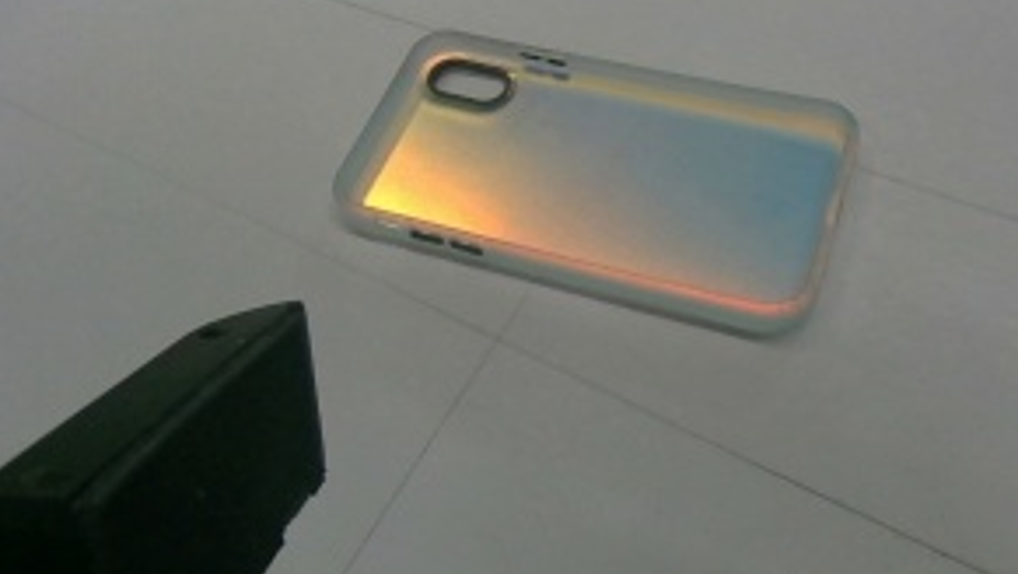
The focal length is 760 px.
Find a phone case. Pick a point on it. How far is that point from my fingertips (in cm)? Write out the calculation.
Where the fingertips would meet: at (681, 334), depth ≈ 11.2 cm
Phone case: at (631, 183), depth ≈ 23.0 cm
Forward = object depth − fingertip depth = 23.0 − 11.2 = 11.8 cm
Right of the fingertips ≈ -0.6 cm
Down from the fingertips ≈ -3.8 cm
Distance = √(forward² + right² + down²) = √(11.8² + (-0.6)² + (-3.8)²) = 12.4 cm
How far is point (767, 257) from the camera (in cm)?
21.2
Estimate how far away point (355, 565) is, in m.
0.187
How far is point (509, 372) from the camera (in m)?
0.206
